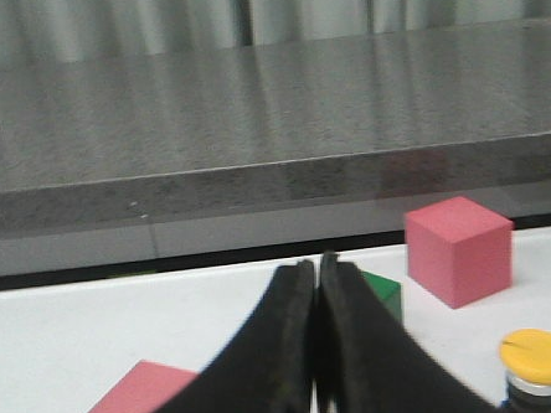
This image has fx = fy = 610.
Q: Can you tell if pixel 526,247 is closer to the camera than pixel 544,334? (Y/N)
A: N
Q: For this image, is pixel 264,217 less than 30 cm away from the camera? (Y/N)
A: N
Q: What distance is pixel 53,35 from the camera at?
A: 110 cm
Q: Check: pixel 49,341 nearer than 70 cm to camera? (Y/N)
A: Y
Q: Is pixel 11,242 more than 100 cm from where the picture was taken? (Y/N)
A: N
